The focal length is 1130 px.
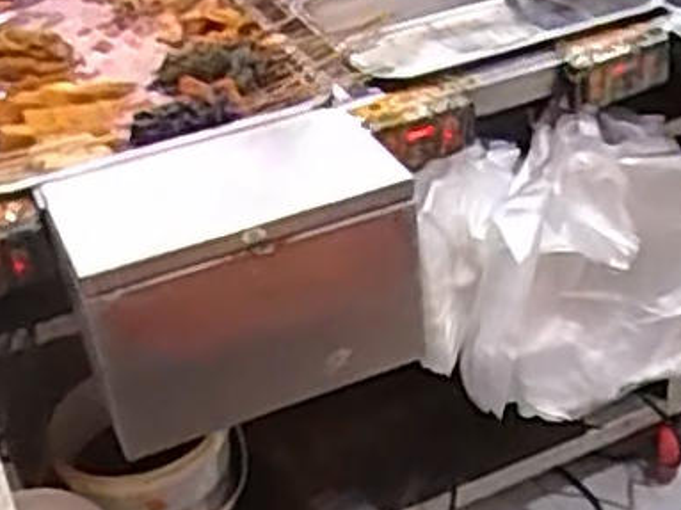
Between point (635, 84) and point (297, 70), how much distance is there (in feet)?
1.274

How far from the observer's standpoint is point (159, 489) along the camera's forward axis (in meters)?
1.442

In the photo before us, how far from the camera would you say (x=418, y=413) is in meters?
1.974

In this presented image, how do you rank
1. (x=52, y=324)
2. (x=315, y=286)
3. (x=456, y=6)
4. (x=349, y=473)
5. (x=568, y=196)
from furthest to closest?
(x=349, y=473)
(x=456, y=6)
(x=568, y=196)
(x=52, y=324)
(x=315, y=286)

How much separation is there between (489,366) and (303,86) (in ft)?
1.245

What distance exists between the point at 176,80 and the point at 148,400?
396 mm

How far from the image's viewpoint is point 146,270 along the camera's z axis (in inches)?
38.09

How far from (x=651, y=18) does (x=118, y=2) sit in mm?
707

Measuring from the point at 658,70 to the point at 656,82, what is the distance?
15 millimetres

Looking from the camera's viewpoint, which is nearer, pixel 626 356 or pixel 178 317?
pixel 178 317

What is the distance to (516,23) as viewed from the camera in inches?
58.54

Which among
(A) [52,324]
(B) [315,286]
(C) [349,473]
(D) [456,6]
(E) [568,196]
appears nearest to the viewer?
(B) [315,286]

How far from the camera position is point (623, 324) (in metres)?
1.415

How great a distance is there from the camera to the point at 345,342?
1.083 metres

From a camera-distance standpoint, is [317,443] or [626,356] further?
[317,443]

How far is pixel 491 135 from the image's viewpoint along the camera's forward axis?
130.8cm

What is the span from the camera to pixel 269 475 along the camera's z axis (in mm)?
1629

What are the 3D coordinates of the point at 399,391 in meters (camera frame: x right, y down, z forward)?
(0.105, 0.245, 2.018)

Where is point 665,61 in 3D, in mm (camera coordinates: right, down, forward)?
(368, -220, 1260)

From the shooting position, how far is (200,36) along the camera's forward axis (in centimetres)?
140.2

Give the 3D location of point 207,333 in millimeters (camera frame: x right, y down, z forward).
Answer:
(-125, 74, 1073)

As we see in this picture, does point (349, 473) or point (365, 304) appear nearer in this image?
point (365, 304)

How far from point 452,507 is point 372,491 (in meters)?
0.123
